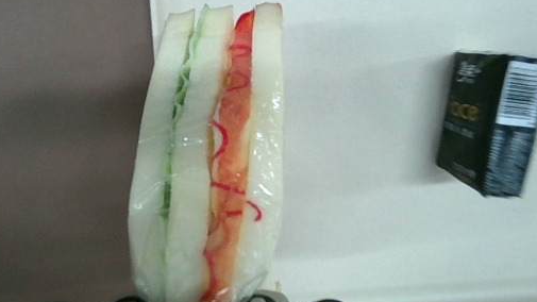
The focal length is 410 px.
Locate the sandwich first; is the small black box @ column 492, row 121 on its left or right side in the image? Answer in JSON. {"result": "right"}
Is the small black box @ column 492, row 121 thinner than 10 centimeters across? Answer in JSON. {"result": true}
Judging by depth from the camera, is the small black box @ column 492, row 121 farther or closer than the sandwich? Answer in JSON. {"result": "farther"}
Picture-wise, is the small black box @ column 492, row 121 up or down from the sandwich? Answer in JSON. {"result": "up"}
